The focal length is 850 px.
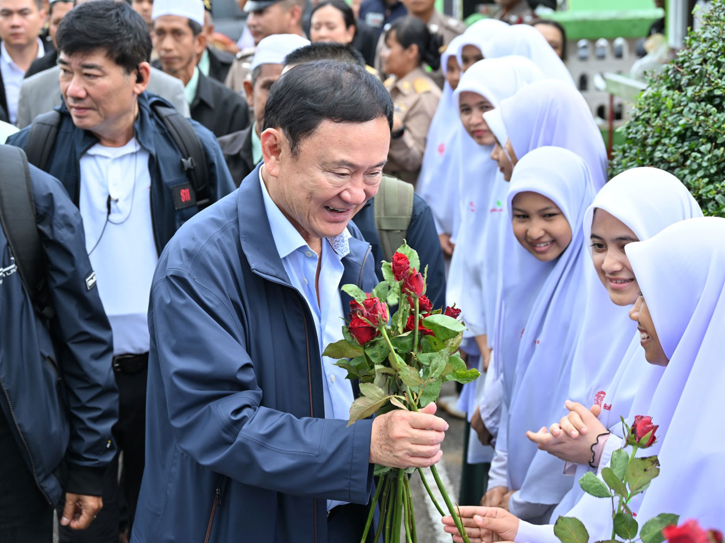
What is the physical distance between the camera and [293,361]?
2117mm

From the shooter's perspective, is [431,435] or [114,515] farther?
[114,515]

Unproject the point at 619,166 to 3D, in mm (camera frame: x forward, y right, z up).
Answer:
(3858, 1163, 477)

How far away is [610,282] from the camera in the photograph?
2.78 meters

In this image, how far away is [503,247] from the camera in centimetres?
398

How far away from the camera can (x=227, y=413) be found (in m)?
1.91

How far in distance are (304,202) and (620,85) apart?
5.10 metres

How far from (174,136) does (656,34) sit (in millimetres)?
5990

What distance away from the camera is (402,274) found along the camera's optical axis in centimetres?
194

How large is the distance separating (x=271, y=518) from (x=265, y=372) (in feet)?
1.22

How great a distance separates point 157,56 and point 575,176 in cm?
404

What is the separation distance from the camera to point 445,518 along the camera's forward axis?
89.8 inches

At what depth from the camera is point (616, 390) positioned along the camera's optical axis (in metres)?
2.71

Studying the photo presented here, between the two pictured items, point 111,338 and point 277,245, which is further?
point 111,338

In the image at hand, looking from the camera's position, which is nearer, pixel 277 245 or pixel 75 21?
pixel 277 245

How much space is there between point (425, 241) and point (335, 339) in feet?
4.01

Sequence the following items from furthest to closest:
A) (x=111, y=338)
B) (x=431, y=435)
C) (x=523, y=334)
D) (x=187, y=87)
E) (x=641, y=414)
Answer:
(x=187, y=87) → (x=523, y=334) → (x=111, y=338) → (x=641, y=414) → (x=431, y=435)

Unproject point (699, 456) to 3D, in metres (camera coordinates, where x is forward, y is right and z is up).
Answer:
(2.09, 0.83, -0.46)

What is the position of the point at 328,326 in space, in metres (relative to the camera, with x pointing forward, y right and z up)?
(2.23, -0.09, -0.15)

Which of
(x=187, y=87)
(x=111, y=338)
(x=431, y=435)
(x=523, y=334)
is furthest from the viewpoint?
(x=187, y=87)

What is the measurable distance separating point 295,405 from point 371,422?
0.85ft

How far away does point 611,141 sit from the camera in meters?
5.31

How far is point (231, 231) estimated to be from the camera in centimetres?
211
